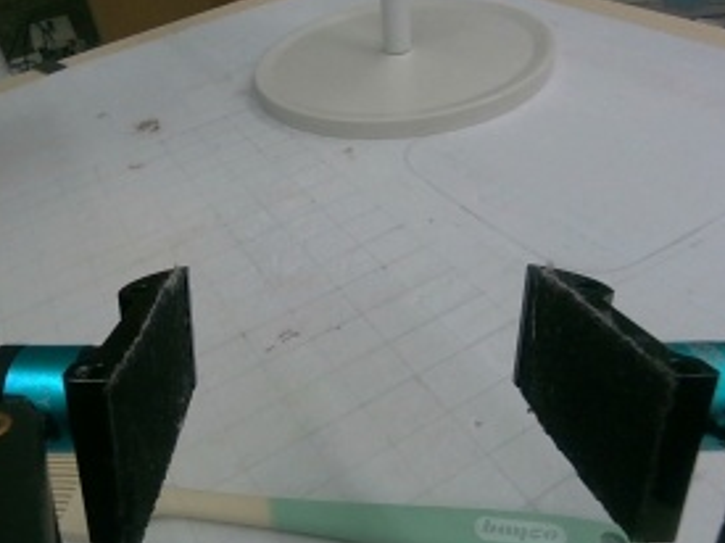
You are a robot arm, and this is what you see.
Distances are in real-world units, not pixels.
Question: Any idea how far point (568,85) is from point (117,22)?
Answer: They're about 1.647 metres apart.

Question: In terms of depth, which comes first from the camera: point (483,19) or point (568,85)?
Answer: Point (568,85) sits closer.

Question: Estimate, in the real 3D scene, the distance from point (562,222) to point (96,159).
Answer: 0.288 metres or so.

Question: For this image, is the camera closer to point (117,22) or not, when compared with point (38,225)?
Answer: No

